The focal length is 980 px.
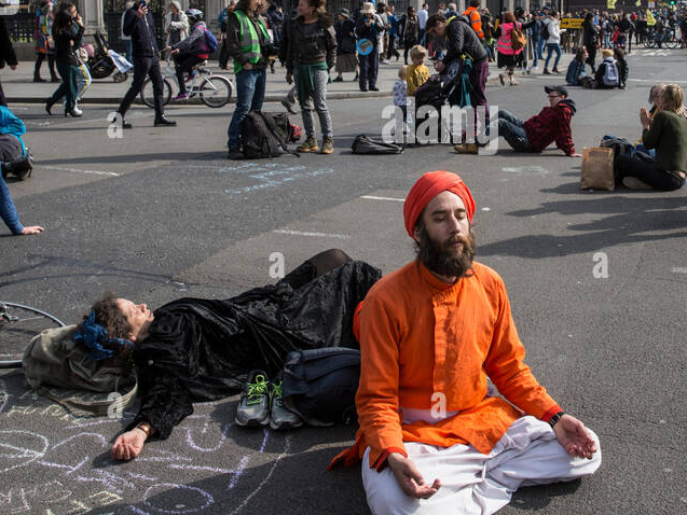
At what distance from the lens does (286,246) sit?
758cm

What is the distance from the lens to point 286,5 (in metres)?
27.1

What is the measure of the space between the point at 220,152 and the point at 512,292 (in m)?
6.58

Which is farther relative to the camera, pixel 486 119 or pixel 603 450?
pixel 486 119

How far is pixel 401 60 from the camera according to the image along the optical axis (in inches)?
1276

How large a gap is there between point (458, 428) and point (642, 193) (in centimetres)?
647

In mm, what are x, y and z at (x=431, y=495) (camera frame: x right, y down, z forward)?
(309, 815, 3421)

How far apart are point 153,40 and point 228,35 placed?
270 cm

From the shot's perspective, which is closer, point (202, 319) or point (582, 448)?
point (582, 448)

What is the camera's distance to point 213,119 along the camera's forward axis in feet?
51.9

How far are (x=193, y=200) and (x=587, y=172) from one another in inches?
153

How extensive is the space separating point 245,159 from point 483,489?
8.25 metres

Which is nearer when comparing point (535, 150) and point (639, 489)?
point (639, 489)

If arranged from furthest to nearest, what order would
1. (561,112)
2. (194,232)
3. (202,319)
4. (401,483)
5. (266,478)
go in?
(561,112)
(194,232)
(202,319)
(266,478)
(401,483)

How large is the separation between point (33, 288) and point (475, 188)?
478 centimetres

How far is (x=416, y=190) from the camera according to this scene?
11.8 ft

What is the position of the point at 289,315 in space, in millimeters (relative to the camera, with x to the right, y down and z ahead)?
(-263, 283, 4954)

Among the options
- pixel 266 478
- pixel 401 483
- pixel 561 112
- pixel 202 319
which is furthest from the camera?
pixel 561 112

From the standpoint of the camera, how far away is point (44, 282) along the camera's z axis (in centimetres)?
675

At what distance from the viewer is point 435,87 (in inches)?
504

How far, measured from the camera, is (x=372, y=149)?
39.4ft

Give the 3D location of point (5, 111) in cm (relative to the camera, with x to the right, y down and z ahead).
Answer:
(-347, -153, 1039)

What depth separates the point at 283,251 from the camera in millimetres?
7410
